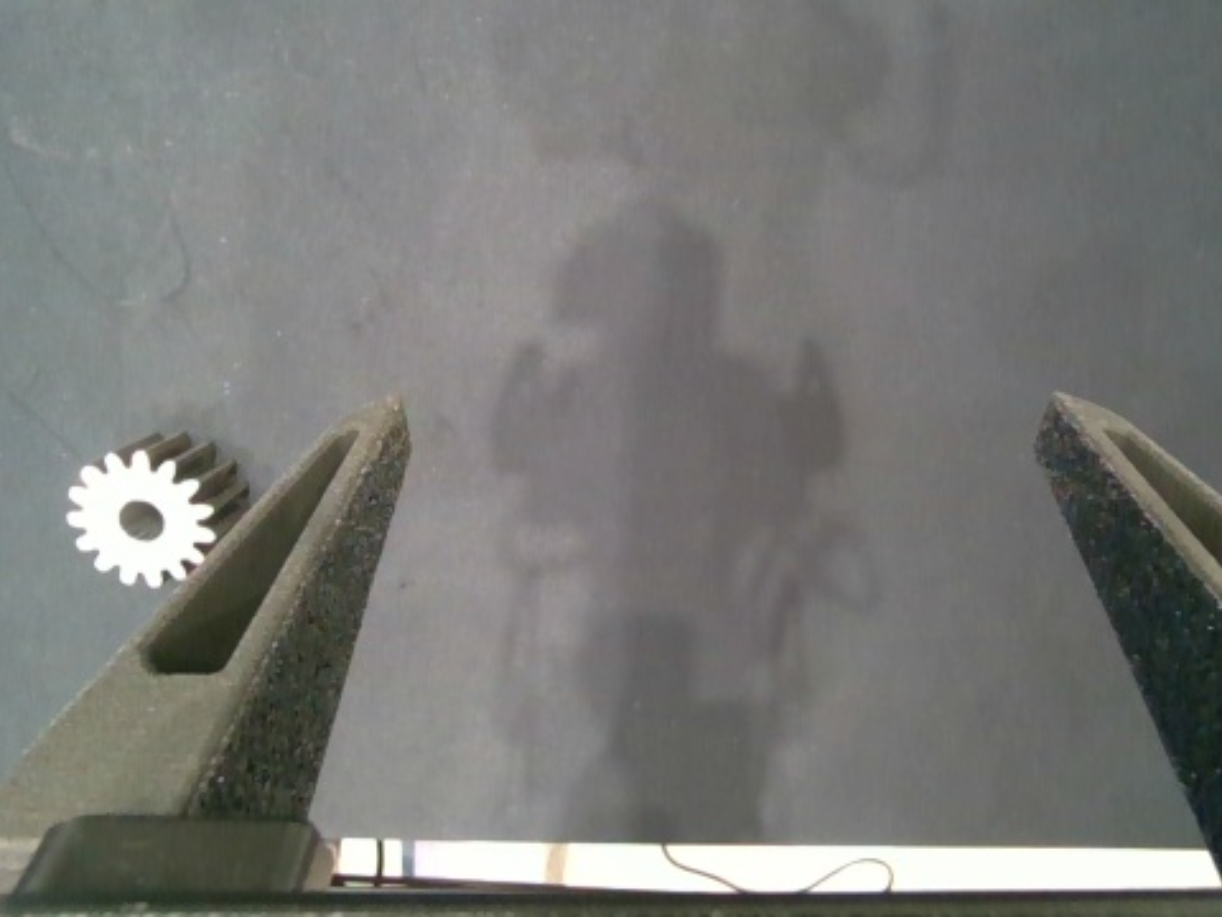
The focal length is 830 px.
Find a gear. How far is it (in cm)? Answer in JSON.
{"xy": [159, 500], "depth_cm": 28.5}
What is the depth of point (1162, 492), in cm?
10.2
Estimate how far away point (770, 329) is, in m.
0.31
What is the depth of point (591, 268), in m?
0.30
